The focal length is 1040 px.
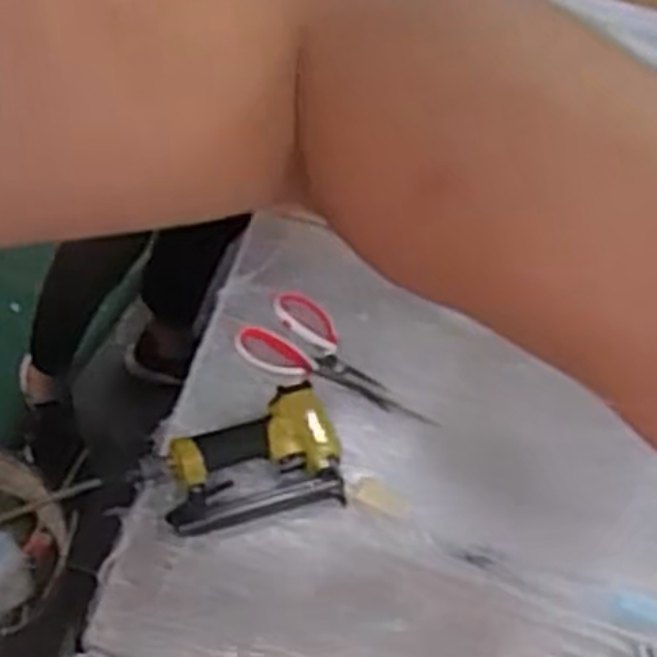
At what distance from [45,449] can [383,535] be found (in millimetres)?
770

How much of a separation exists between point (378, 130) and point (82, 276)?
1636 mm

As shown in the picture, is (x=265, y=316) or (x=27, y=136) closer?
(x=27, y=136)

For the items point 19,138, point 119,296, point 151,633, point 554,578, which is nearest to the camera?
point 19,138

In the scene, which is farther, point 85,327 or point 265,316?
point 85,327

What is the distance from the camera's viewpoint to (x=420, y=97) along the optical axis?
0.24m

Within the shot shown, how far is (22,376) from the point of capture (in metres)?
1.62

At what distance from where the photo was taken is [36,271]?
1.82m

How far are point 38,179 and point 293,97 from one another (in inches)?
2.47

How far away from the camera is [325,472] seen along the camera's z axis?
1041mm

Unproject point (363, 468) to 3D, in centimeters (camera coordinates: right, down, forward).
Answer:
(3.5, 14.7, 109.1)

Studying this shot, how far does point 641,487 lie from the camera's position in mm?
1128

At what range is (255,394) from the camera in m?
1.09

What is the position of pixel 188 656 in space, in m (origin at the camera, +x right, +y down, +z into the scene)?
(-0.125, 0.296, 0.908)

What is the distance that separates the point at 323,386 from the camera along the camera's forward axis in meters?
1.13

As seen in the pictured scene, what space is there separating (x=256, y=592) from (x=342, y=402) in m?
0.25

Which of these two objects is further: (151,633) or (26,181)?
(151,633)

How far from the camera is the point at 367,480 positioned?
107.7 centimetres

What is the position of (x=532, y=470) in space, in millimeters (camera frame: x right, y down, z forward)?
(207, 149, 1107)

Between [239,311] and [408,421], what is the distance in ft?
0.75

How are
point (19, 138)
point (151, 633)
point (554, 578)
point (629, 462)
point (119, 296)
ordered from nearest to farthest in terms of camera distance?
point (19, 138) < point (151, 633) < point (554, 578) < point (629, 462) < point (119, 296)

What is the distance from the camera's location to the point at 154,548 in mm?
967

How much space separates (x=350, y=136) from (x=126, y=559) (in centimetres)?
78.0
